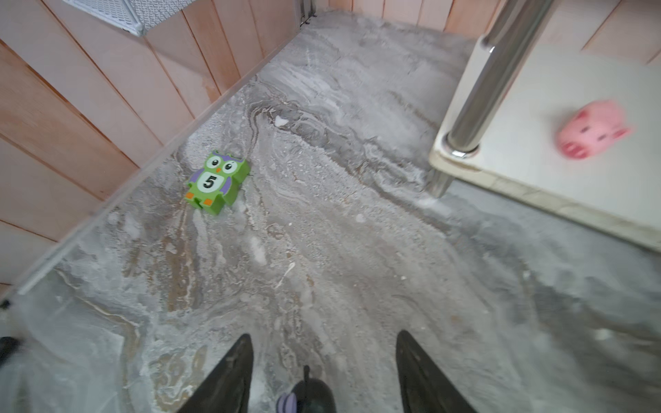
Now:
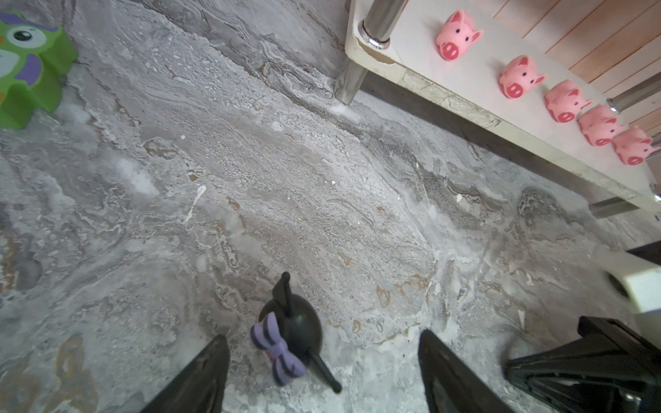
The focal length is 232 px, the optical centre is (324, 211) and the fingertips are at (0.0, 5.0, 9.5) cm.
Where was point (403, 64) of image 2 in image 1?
[493, 171]
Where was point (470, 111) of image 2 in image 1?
[613, 224]
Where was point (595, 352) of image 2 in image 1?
out of view
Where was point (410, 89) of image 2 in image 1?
[507, 194]
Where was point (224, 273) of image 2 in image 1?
[290, 336]
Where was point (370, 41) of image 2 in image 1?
[453, 152]
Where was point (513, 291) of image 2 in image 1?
out of view
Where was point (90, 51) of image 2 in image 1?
[256, 167]
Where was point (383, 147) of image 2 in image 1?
[475, 246]
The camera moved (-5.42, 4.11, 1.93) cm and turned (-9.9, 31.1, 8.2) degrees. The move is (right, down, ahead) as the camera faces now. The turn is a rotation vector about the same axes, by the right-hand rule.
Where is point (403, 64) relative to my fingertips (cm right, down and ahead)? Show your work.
Match in image 1: (493, 171)
Lens distortion: small
Without the rotation = (493, 171) rotated by (9.9, -31.1, -8.2) degrees = (339, 127)
Shift in x = 339 − 403 = -64 px
Pixels from centre = 339 − 324 = 15 px
Depth = (focal length × move right − pixels from centre × move ahead) / shift = (232 × (-5.42) − 15 × 1.93) / (-64) = (-1257.44 − 28.95) / (-64) = -1286.39 / (-64) = 20.1 cm
Right of the camera ≈ 6.9 cm
Down from the camera ≈ -11.9 cm
Offset = (right, down, depth) − fingertips = (6.9, -11.9, 20.1) − (0.0, 5.0, 9.5) = (6.9, -16.9, 10.6) cm
Would closing now pinch that exact spot? no
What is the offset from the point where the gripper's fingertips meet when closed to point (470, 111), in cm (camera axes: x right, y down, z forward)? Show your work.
Match in image 1: (613, 224)
Lens distortion: small
Without the rotation = (613, 224) rotated by (9.9, -31.1, -8.2) degrees = (408, 165)
Shift in x = 408 − 470 = -62 px
Pixels from centre = 408 − 324 = 84 px
Depth = (focal length × move right − pixels from centre × move ahead) / shift = (232 × (-5.42) − 84 × 1.93) / (-62) = (-1257.44 − 162.12) / (-62) = -1419.56 / (-62) = 22.9 cm
Right of the camera ≈ 14.5 cm
Down from the camera ≈ -9.2 cm
Offset = (right, down, depth) − fingertips = (14.5, -9.2, 22.9) − (0.0, 5.0, 9.5) = (14.5, -14.2, 13.4) cm
Would closing now pinch that exact spot? no
